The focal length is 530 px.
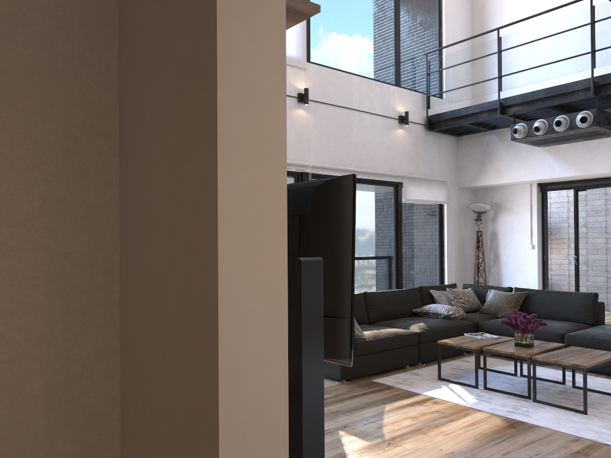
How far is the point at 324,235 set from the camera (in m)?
2.12

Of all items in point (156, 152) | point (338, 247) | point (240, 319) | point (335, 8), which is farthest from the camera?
point (335, 8)

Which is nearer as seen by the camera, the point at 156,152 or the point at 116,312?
the point at 156,152

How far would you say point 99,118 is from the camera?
41.7 inches

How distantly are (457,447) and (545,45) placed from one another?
484 centimetres

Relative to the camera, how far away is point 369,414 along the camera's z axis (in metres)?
3.82

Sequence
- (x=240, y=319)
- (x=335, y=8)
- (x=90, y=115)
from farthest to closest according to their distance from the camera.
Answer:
(x=335, y=8) → (x=90, y=115) → (x=240, y=319)

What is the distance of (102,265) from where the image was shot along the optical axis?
41.6 inches

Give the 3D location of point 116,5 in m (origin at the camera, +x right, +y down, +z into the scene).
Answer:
(-0.39, -0.48, 1.08)

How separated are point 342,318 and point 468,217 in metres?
6.38

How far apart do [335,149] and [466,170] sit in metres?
2.46

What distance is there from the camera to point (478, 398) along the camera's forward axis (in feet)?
13.8

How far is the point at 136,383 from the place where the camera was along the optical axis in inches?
39.7

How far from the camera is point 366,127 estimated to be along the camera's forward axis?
6613mm

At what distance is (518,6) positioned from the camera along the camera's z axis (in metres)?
7.52

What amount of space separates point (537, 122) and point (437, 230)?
2.11 meters

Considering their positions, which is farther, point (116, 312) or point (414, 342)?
point (414, 342)

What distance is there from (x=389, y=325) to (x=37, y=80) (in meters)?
5.07

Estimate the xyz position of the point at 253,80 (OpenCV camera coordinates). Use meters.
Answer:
(-0.08, -0.24, 0.81)

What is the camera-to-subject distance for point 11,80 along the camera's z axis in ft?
3.15

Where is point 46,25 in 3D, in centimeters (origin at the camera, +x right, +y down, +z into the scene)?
(-49, -40, 100)

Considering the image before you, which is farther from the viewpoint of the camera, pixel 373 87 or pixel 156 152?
pixel 373 87

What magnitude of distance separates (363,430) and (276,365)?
290 centimetres
